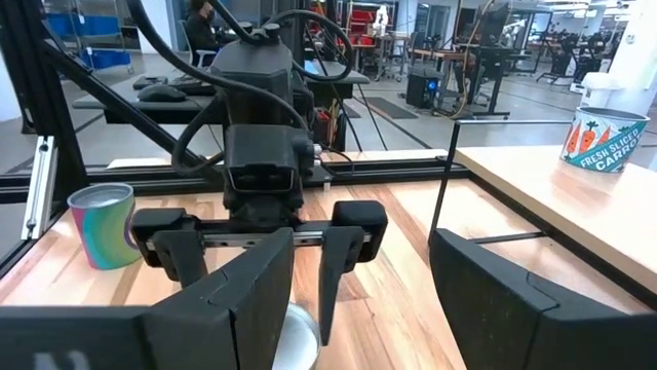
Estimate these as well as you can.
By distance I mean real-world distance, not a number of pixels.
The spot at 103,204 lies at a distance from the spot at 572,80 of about 5605 millimetres.
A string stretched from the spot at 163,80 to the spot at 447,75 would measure 4084 millimetres.
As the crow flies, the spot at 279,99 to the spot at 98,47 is 5406 millimetres.
